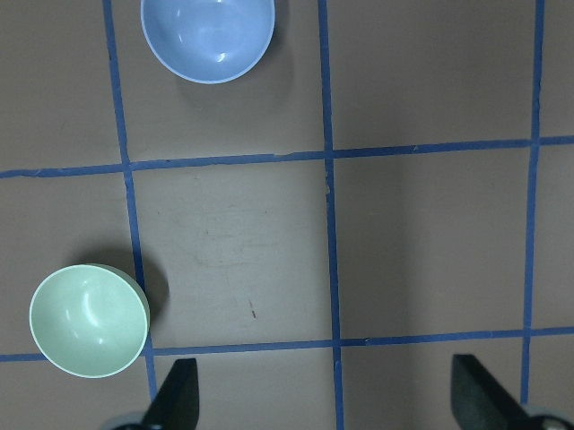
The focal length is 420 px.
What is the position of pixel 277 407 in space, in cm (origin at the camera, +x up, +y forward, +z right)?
(-25.1, 54.6, -1.6)

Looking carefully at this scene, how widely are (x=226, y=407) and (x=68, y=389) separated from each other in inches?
8.26

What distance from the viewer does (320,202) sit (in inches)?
19.71

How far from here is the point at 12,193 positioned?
505mm

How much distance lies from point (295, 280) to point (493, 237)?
24.7 cm

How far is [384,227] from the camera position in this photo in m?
0.505

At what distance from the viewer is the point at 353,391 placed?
1.776ft

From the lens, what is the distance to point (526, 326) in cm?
52.4

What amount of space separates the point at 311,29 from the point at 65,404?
22.39 inches

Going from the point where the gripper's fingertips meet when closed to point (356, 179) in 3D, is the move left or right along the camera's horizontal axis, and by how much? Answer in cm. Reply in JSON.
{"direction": "right", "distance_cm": 6.8}

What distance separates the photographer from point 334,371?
21.14 inches

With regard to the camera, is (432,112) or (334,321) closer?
(432,112)

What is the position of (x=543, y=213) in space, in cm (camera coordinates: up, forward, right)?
(0.4, 49.9, 30.5)

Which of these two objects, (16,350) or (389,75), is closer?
(389,75)

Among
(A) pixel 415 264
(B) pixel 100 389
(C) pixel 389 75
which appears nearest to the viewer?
(C) pixel 389 75

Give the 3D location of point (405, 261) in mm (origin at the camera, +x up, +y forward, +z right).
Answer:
(-55, 511, 143)

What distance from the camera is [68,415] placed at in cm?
55.3

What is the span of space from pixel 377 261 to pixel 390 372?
150mm

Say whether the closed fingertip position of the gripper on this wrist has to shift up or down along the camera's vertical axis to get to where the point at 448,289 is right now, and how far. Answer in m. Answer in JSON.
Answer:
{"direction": "down", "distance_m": 0.034}

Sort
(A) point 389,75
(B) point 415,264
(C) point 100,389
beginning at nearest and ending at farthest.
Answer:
(A) point 389,75 → (B) point 415,264 → (C) point 100,389

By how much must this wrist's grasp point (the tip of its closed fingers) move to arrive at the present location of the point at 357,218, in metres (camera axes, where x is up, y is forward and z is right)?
(0.056, 0.343, 0.070)

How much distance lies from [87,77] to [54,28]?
6.4 cm

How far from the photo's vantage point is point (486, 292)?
0.517 meters

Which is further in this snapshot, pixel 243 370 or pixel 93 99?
pixel 243 370

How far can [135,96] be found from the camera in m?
0.483

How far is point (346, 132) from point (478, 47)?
0.174m

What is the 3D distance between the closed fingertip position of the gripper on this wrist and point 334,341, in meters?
0.386
